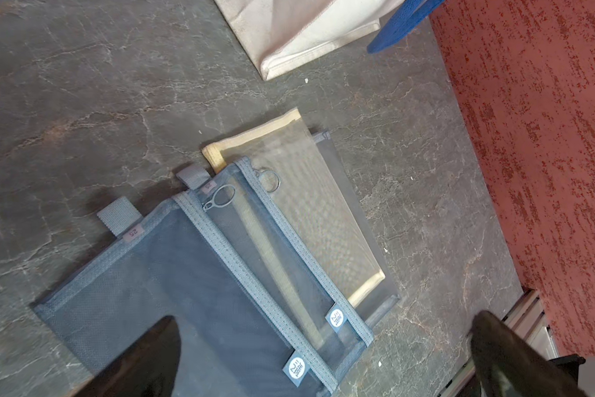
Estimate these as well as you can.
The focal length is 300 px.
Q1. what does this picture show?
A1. some mesh zipper pouches lying on a grey marbled surface next to a textured red area.

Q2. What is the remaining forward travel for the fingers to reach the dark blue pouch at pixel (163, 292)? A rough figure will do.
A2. About 107 millimeters

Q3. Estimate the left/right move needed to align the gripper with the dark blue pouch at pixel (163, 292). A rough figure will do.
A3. Left: 133 millimeters

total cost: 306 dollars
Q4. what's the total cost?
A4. 306 dollars

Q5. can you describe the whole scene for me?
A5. a few see-through mesh zip pouches, blue and cream, lie overlapping on a grey stone-look surface. a cream fabric item with something blue beside it is at the top, and there's a textured red surface on the right. dark blurry gripper fingers poke in at the bottom corners.

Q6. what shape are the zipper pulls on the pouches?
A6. round rings

